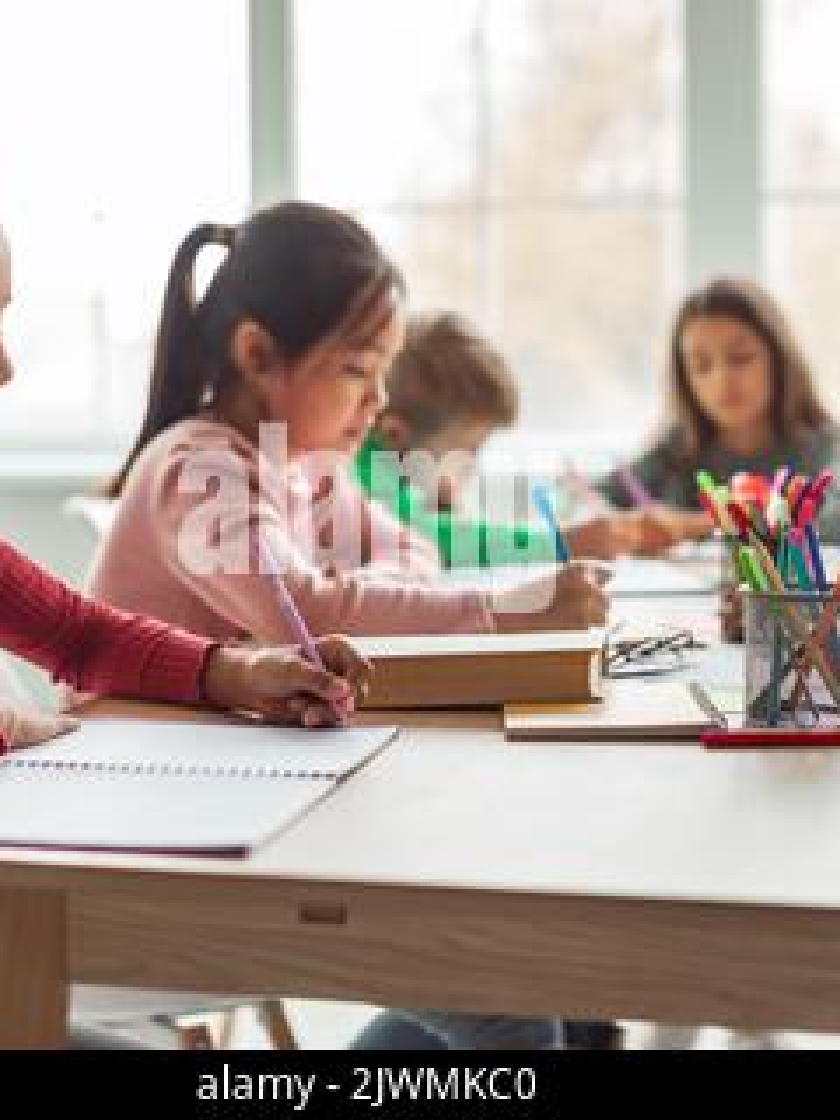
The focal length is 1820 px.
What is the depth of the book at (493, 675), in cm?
125.5
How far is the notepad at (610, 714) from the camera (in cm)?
117.7
